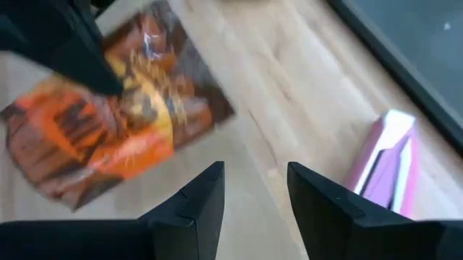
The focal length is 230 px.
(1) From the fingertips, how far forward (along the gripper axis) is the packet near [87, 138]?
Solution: About 1.6in.
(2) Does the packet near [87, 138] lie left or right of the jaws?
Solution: Left.
